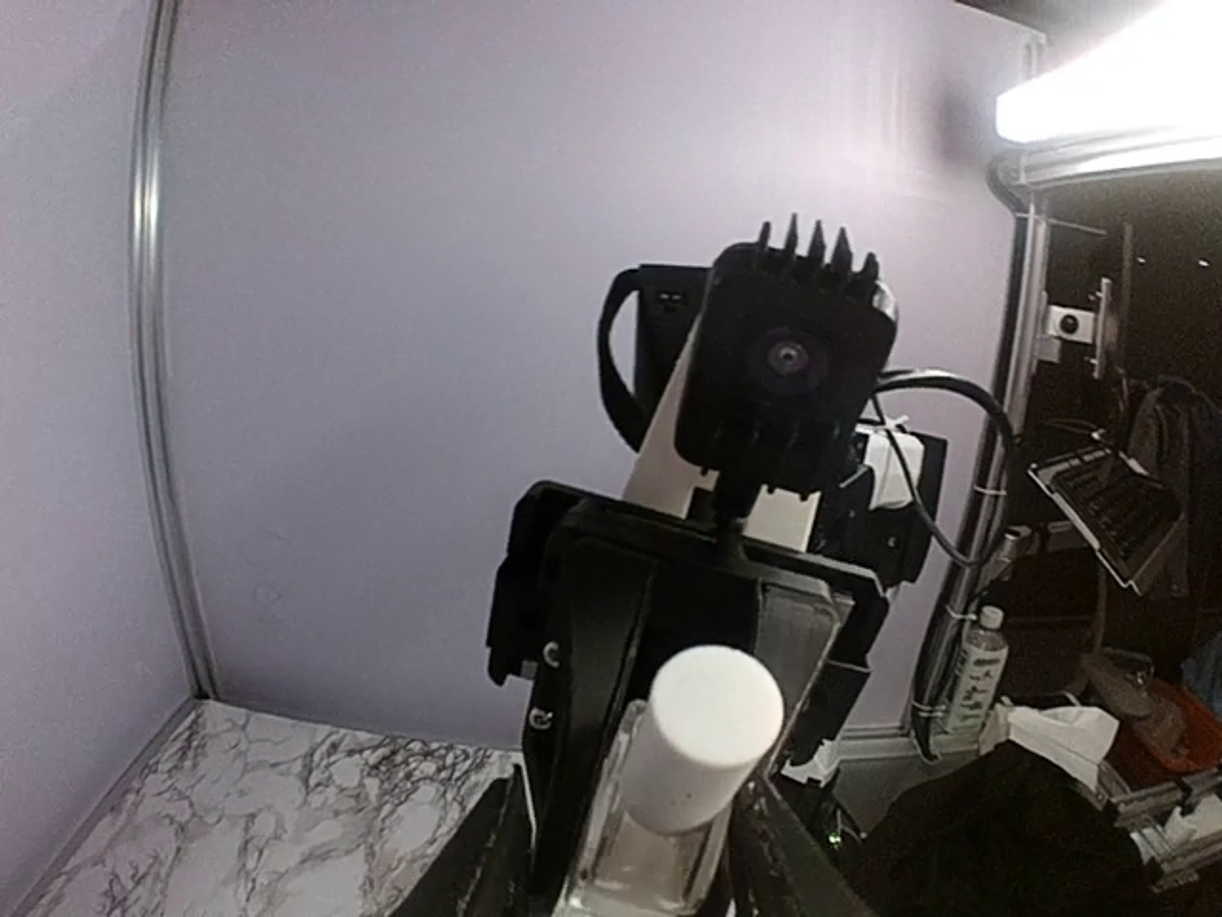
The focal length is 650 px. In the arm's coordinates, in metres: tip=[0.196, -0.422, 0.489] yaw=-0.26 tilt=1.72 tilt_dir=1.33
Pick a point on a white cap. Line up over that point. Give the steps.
White cap: pixel (715, 711)
Where the gripper would land: (629, 806)
Error right in the picture ≈ 0.007 m
Error up in the picture ≈ -0.016 m (measured in the arm's xy plane; from this camera angle, the point appears above the landing spot)
Picture right, in the arm's axes = (cos(yaw), sin(yaw)) = (cos(-0.26), sin(-0.26)) = (0.966, -0.257)
Picture up, in the arm's axes = (-sin(yaw), cos(yaw)) = (0.257, 0.966)
Move = error right × picture right + error up × picture up = 0.007 × (0.966, -0.257) + (-0.016) × (0.257, 0.966) = (0.003, -0.017) m
Goal = tip + move = (0.196, -0.422) + (0.003, -0.017) = (0.199, -0.439) m
Length of the move = √(0.003² + (-0.017)²) = 0.017 m
Lined up before the move (within 0.02 m)? 0.017 < 0.02, so yes
